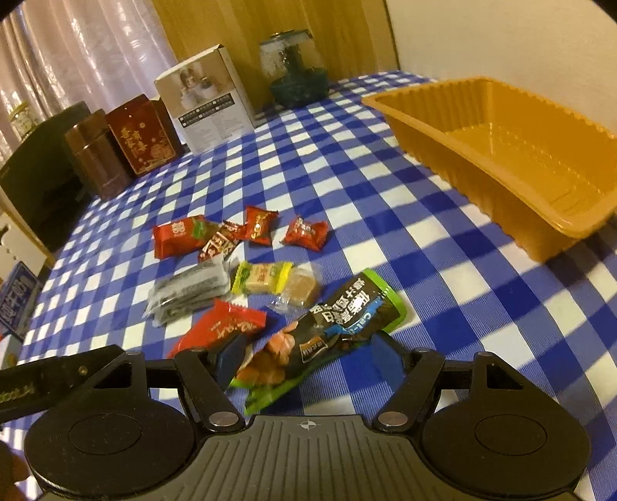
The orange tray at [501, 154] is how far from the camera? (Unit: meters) 0.258
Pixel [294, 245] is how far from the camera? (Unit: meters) 0.250
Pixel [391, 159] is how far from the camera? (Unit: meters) 0.301
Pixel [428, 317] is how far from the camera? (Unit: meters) 0.168
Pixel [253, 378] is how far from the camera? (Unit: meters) 0.157
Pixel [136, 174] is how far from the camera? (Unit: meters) 0.546
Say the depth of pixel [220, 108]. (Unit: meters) 0.458
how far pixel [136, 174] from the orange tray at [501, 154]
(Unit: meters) 0.678
